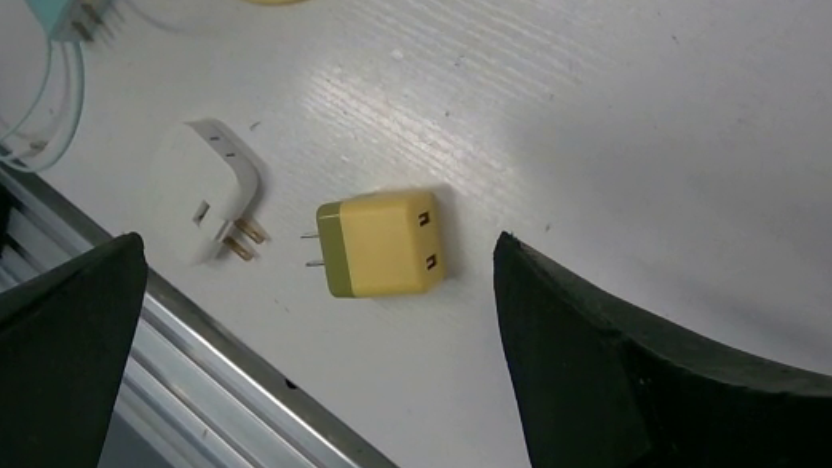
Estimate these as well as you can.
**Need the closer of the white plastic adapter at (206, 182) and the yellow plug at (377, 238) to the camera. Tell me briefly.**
Looks like the yellow plug.

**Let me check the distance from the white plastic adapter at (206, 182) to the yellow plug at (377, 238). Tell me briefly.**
approx 102 mm

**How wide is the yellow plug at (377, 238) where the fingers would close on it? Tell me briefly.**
Just about 48 mm.

